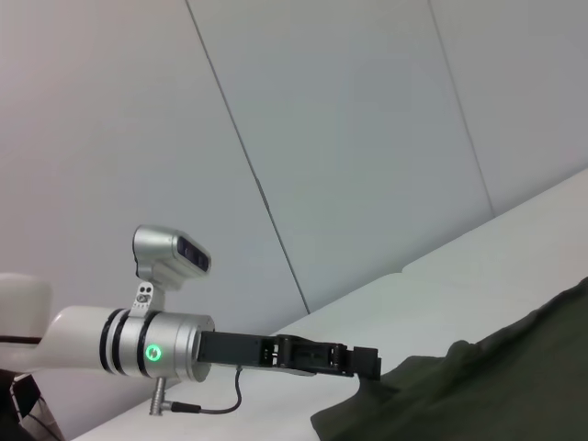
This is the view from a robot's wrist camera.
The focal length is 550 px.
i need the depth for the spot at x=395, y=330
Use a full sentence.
Along the camera's viewing axis, the spot at x=395, y=330 is 69.6 cm out.

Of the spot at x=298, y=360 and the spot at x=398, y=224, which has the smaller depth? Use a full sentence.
Of the spot at x=298, y=360 and the spot at x=398, y=224, nearest the camera position is the spot at x=298, y=360.

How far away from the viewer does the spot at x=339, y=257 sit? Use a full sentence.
The camera sees the spot at x=339, y=257 at a depth of 91.7 cm.

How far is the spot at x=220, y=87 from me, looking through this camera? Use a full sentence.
By my estimate, the spot at x=220, y=87 is 82.3 cm from the camera.

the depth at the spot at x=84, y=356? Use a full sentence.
The spot at x=84, y=356 lies at roughly 45.4 cm from the camera.

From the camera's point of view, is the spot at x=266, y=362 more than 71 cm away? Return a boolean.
false

